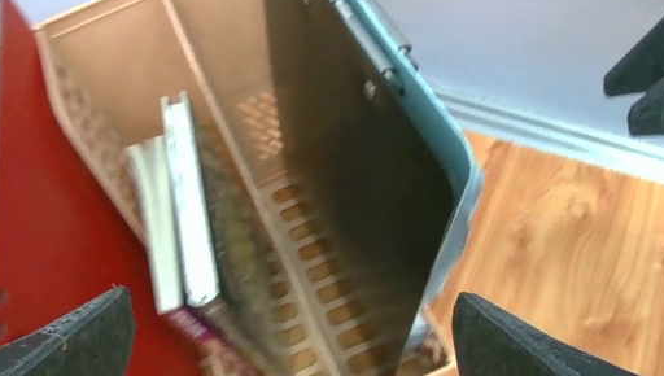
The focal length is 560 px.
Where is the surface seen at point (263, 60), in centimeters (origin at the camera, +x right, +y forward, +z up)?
(-5.3, 44.0, 9.8)

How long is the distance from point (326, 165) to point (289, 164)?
12.6 centimetres

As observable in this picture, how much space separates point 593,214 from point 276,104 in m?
0.307

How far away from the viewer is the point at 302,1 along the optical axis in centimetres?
32.7

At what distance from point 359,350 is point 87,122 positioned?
28.9cm

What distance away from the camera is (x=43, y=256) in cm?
26.1

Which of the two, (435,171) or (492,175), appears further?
(492,175)

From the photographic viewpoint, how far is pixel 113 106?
1.330 feet

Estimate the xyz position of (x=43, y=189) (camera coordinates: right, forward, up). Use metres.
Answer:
(-0.148, 0.278, -0.001)

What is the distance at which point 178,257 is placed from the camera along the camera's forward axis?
330 mm

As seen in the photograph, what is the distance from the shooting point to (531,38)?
0.572 meters

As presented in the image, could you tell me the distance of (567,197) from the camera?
1.780 ft

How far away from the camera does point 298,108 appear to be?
41.8 centimetres

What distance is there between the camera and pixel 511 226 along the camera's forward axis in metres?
0.534

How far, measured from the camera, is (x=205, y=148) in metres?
0.373

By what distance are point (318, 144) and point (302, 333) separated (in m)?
0.187

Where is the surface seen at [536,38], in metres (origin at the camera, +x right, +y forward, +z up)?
(0.197, 0.569, 0.144)

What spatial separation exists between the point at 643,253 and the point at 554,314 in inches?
3.90

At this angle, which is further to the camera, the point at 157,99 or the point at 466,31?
the point at 466,31

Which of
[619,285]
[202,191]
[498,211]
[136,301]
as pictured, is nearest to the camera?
[202,191]

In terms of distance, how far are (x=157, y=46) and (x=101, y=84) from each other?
0.048 meters

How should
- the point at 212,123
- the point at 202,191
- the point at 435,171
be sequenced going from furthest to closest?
the point at 212,123, the point at 202,191, the point at 435,171
